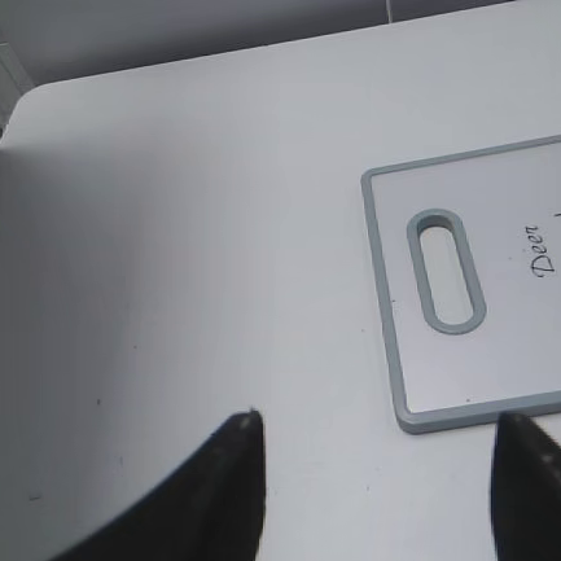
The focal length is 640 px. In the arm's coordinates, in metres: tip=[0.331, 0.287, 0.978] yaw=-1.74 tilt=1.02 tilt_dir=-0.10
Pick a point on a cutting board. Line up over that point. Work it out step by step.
Cutting board: at (544, 217)
Going straight down, the gripper lands: below the image
Offset right in the image ≈ 0.099 m
Offset up in the image ≈ 0.261 m
Image right, in the arm's axes = (cos(yaw), sin(yaw)) = (cos(-1.74), sin(-1.74)) = (-0.168, -0.986)
Image up, in the arm's axes = (-sin(yaw), cos(yaw)) = (0.986, -0.168)
Move = offset right · image right + offset up · image up = 0.099 · (-0.168, -0.986) + 0.261 · (0.986, -0.168) = (0.241, -0.141) m
New position = tip + move = (0.331, 0.287) + (0.241, -0.141) = (0.572, 0.146) m
Length of the move = √(0.241² + (-0.141)²) = 0.279 m
Lined up before the move (within 0.02 m)? 0.279 ≥ 0.02, so no
